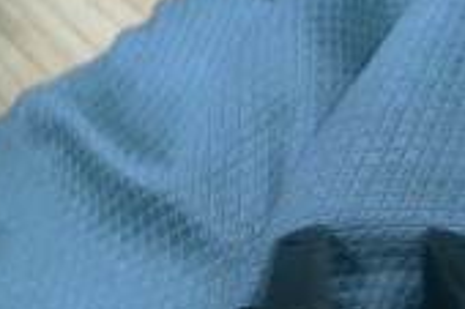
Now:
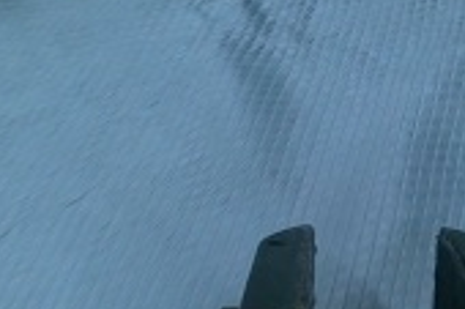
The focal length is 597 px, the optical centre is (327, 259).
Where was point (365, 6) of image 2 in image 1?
out of view
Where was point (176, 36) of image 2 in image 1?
out of view
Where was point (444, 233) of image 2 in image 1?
on the gripper
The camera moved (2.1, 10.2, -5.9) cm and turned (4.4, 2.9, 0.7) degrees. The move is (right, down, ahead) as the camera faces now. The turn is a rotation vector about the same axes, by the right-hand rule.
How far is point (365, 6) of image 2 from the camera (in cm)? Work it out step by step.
In image 1: out of view, so can't triangulate
Estimated depth ≈ 17.0 cm
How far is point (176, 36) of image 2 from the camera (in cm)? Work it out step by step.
In image 1: out of view, so can't triangulate
Estimated depth ≈ 16.5 cm
